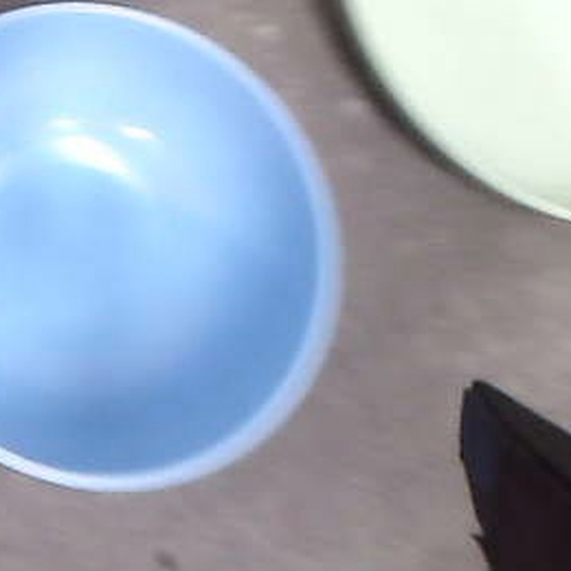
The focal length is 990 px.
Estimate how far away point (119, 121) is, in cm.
32.4
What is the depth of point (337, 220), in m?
0.363
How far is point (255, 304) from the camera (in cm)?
30.6
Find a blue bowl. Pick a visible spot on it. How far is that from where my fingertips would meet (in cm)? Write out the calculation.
Where the fingertips would meet: pixel (171, 416), depth ≈ 12.3 cm
Blue bowl: pixel (95, 220), depth ≈ 32.3 cm
Ahead = object depth − fingertip depth = 32.3 − 12.3 = 20.0 cm
Right of the fingertips ≈ -2.3 cm
Down from the fingertips ≈ -1.5 cm
Straight-line distance = √(ahead² + right² + down²) = √(20.0² + (-2.3)² + (-1.5)²) = 20.2 cm
